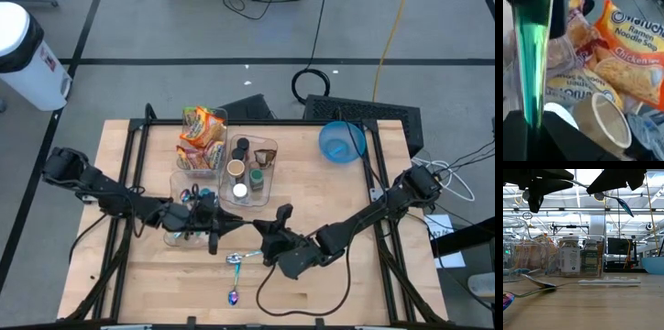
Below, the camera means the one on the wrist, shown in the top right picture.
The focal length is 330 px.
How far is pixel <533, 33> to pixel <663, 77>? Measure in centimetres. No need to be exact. 43 centimetres
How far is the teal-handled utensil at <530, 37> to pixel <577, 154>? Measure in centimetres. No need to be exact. 4 centimetres
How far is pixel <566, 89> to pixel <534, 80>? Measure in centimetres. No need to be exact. 33 centimetres
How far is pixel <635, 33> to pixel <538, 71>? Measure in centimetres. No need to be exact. 40 centimetres
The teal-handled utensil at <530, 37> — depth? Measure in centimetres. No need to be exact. 10 centimetres
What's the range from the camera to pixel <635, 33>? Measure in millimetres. 483 millimetres
